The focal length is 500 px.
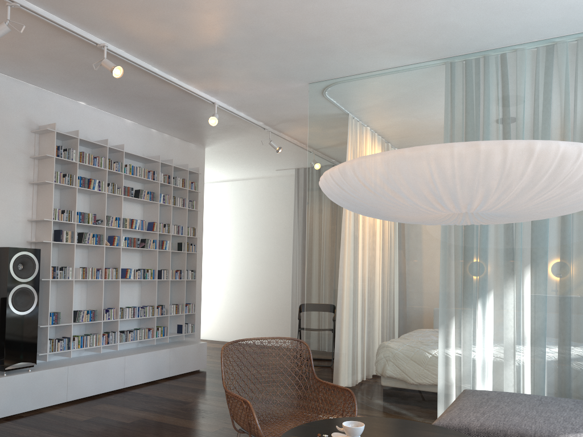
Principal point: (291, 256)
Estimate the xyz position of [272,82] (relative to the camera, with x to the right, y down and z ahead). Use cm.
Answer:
(-16, -148, 428)

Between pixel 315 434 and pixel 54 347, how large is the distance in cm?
314

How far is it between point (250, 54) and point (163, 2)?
0.84 metres

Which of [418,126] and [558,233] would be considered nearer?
[558,233]

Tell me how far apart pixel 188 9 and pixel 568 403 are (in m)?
3.27

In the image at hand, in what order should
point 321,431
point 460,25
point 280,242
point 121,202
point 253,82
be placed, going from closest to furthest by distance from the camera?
point 321,431, point 460,25, point 253,82, point 121,202, point 280,242

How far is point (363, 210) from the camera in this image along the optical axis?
2.52 meters

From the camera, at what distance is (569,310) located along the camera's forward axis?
3297 millimetres

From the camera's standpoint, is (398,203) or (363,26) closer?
(398,203)

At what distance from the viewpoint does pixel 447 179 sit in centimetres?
194

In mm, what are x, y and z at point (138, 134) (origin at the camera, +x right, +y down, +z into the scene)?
(-1692, -1343, 5551)

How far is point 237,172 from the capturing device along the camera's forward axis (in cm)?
811

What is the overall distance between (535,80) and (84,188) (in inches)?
152

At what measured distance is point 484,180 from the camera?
1910mm

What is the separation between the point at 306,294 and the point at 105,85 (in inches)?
100

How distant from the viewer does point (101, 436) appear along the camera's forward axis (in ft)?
11.5

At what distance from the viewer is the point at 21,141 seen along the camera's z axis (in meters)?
4.36

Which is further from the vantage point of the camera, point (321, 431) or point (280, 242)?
point (280, 242)

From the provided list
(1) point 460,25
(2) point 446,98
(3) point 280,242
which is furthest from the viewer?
(3) point 280,242

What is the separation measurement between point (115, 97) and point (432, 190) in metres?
3.70

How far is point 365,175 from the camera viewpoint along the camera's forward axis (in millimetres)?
2107

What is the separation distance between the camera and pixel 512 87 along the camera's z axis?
3519 millimetres

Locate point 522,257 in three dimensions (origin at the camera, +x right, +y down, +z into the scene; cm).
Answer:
(158, 1, 344)
